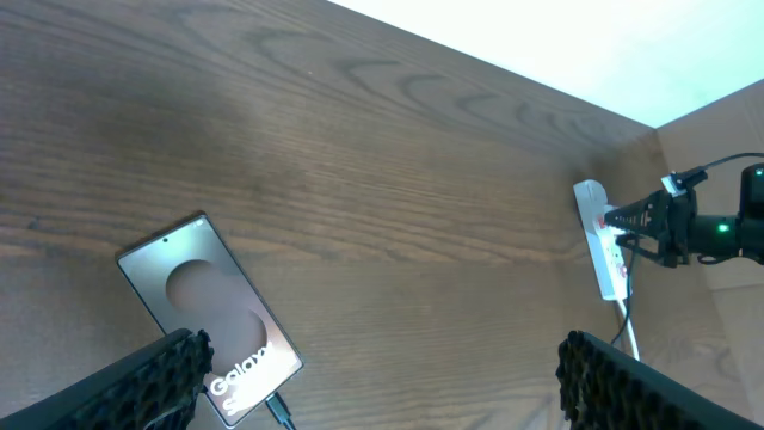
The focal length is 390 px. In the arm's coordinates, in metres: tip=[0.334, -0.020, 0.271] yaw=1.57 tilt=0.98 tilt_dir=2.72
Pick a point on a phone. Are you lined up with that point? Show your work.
Phone: pixel (184, 274)
Spot straight below the gripper: (208, 369)
Error right in the picture ≈ -0.031 m
Error up in the picture ≈ 0.073 m
Picture right, in the arm's axes = (cos(yaw), sin(yaw)) = (cos(1.57), sin(1.57)) = (0.001, 1.000)
Picture up, in the arm's axes = (-sin(yaw), cos(yaw)) = (-1.000, 0.001)
Move = error right · picture right + error up · picture up = -0.031 · (0.001, 1.000) + 0.073 · (-1.000, 0.001) = (-0.073, -0.031) m
New position = tip + move = (0.334, -0.020) + (-0.073, -0.031) = (0.261, -0.051) m
Length of the move = √((-0.073)² + (-0.031)²) = 0.079 m
Lined up (within 0.02 m)? 0.079 ≥ 0.02, so no
